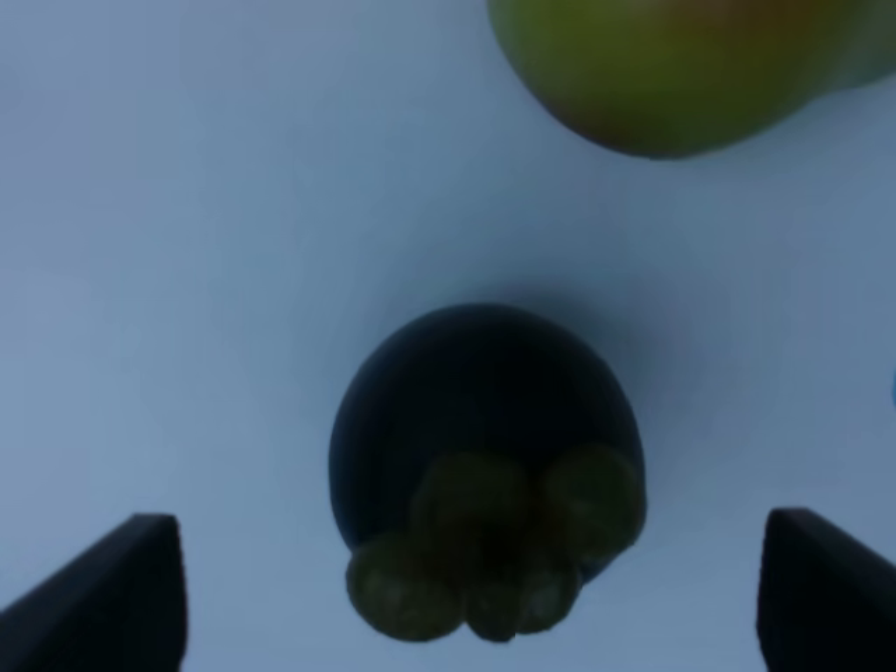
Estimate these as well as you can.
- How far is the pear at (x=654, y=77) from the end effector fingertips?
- 78 mm
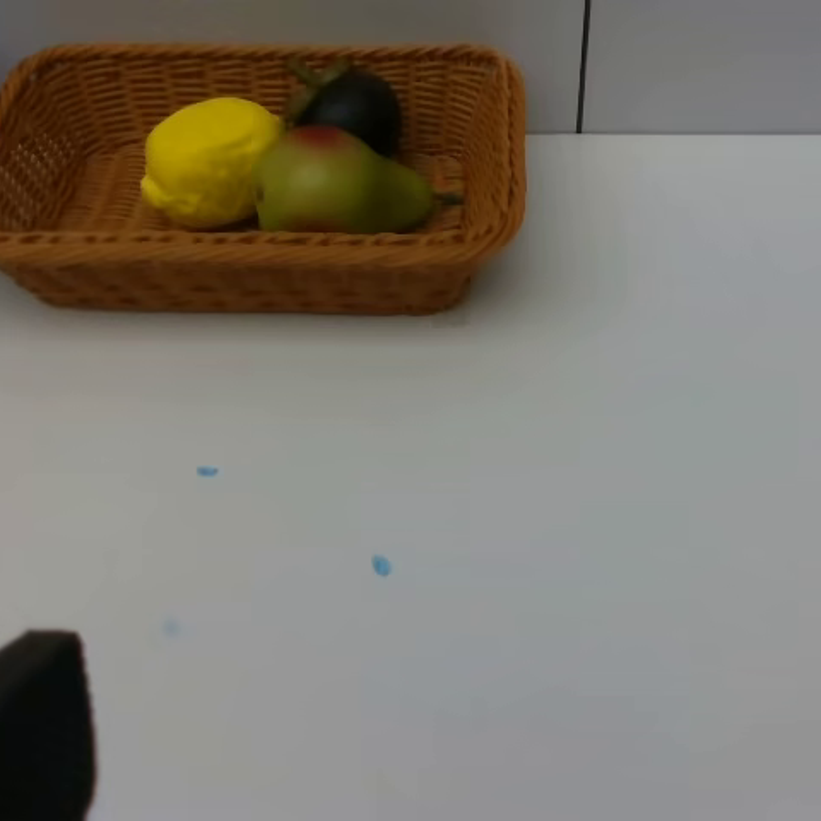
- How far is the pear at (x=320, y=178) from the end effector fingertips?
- 423 mm
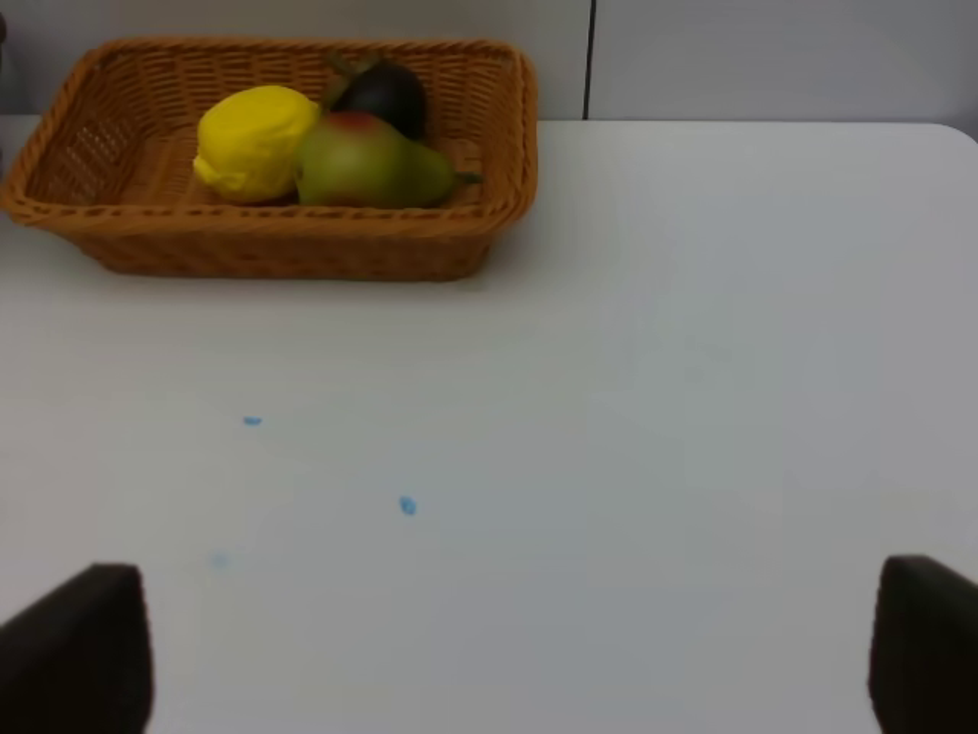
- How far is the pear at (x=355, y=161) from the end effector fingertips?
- 422 mm
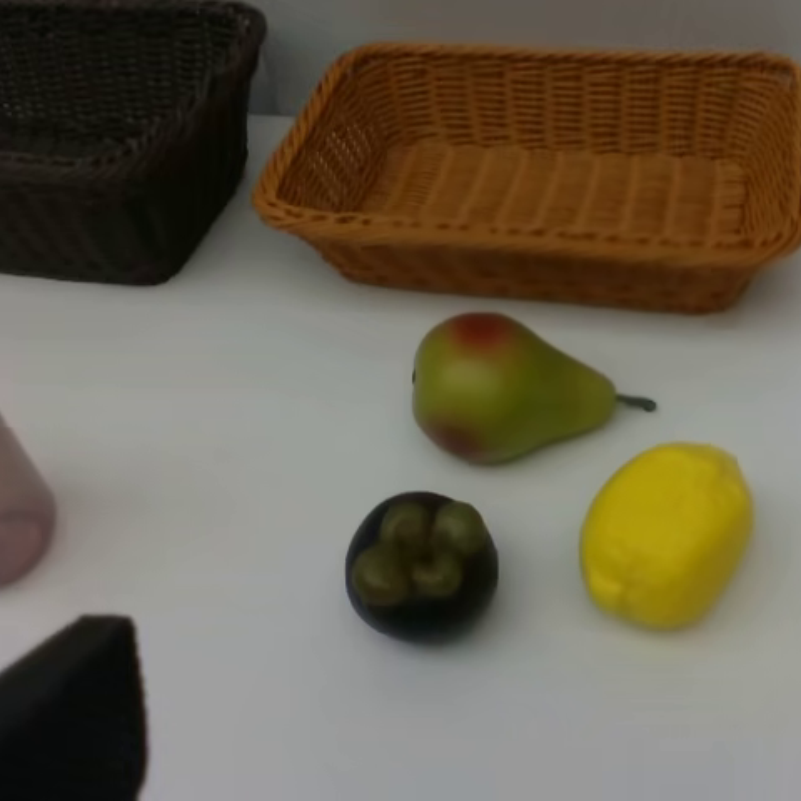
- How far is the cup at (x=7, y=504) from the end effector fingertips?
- 391 mm
